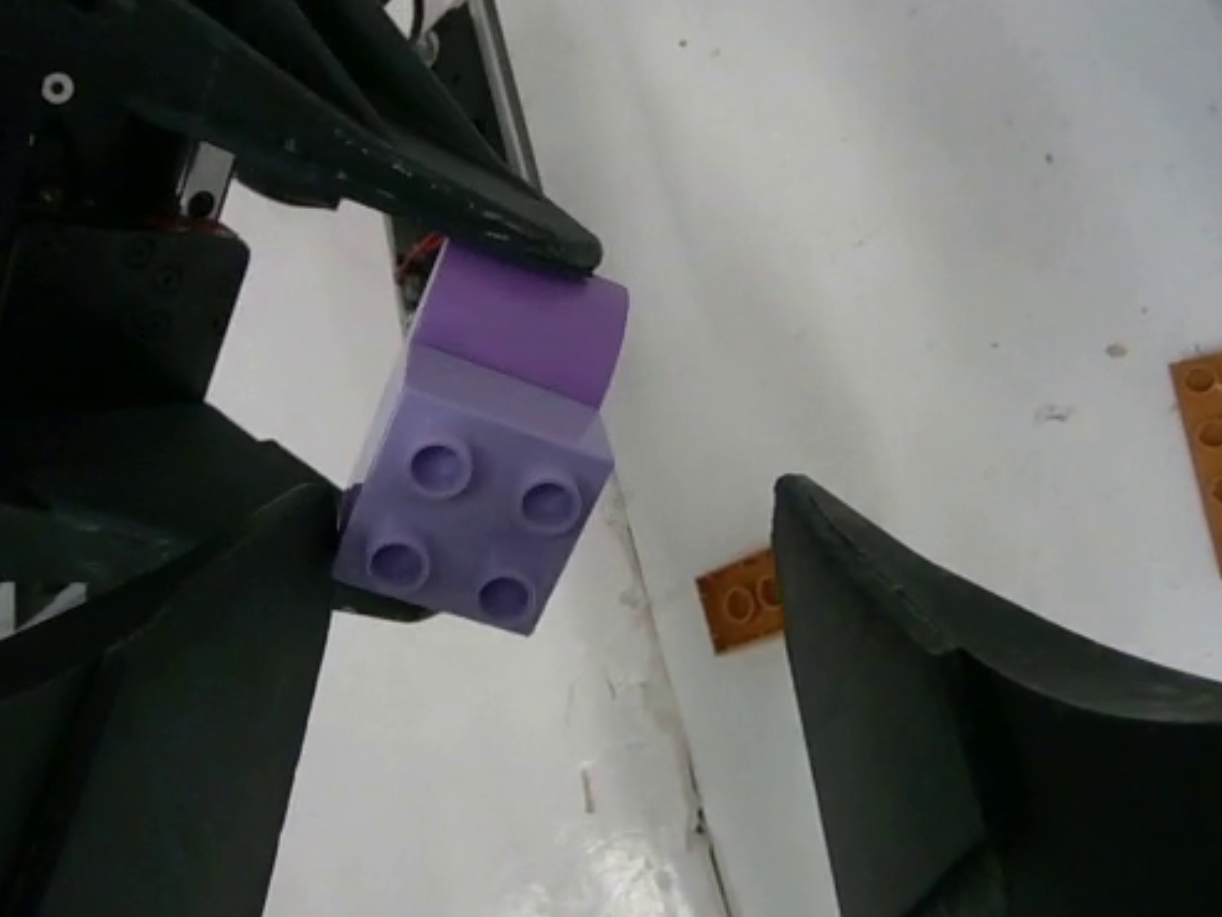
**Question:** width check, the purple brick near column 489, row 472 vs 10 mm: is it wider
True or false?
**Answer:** True.

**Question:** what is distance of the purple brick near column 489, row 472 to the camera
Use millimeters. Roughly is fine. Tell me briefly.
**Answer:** Depth: 135 mm.

